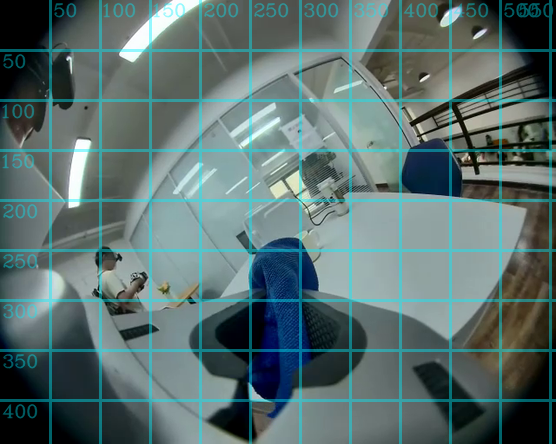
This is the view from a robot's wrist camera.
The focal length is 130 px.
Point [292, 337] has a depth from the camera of 68 millimeters.
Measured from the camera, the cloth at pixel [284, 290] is 81 millimeters away.
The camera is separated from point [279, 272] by 88 millimeters.
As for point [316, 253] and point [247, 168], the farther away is point [247, 168].
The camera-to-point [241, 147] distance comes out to 1429 millimeters.
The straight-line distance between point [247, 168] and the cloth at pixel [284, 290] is 1614 millimeters.
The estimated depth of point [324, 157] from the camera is 1376 millimeters.
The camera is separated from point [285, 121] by 1317 millimeters.
